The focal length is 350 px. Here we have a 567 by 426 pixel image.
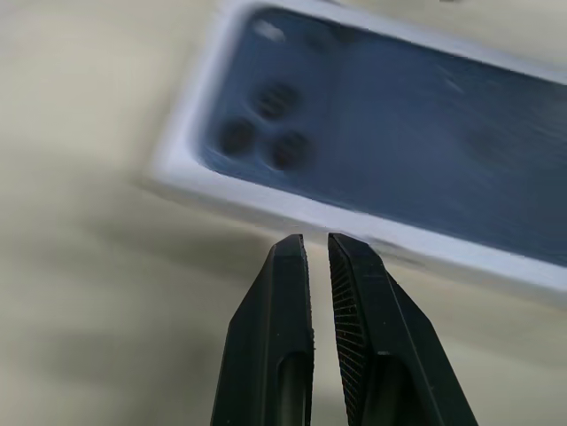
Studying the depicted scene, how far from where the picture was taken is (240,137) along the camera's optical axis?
107 mm

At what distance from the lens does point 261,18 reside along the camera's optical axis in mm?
117

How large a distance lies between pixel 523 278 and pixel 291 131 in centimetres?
8.0

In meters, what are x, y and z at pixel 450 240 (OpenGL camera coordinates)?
(0.047, -0.008, -0.099)

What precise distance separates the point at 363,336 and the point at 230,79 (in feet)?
0.284

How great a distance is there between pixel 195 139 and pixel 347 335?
0.069 m

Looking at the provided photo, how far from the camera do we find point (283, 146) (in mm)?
106

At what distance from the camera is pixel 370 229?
99 millimetres

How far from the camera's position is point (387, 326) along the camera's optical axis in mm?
61

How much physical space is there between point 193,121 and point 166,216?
0.031 m

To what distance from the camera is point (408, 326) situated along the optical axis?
63 millimetres

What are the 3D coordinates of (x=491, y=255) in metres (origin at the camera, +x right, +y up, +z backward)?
(0.060, -0.012, -0.100)

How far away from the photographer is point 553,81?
0.119 m

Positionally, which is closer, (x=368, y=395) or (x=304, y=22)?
(x=368, y=395)

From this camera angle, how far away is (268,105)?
11.0cm

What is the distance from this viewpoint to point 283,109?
0.360 ft

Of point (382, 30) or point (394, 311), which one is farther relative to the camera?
point (382, 30)

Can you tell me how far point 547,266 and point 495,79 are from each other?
6.4 cm

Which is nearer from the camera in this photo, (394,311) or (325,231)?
(394,311)

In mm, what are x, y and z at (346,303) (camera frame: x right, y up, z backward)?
(13, -18, -72)

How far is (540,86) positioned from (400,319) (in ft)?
0.349
